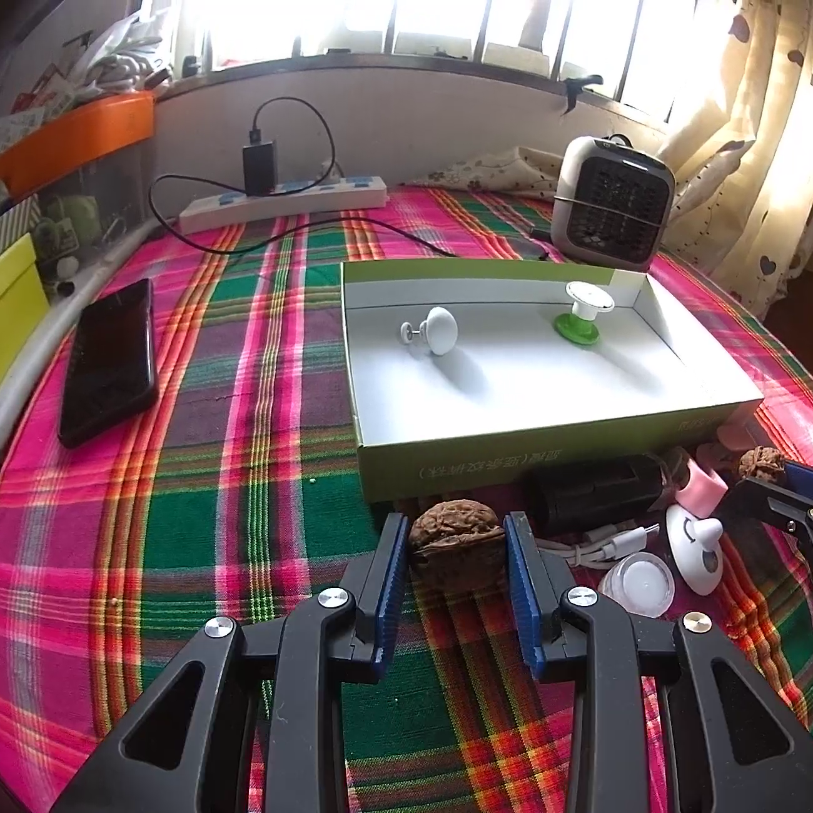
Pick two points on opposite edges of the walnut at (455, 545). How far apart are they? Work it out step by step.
Actual size: about 2.8 cm
Edges: (451, 501), (461, 591)
Apparent size = sqrt((461 - 451)^2 + (591 - 501)^2) = 91 px
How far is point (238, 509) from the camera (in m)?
0.138
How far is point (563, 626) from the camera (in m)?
0.072
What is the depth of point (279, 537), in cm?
13.4
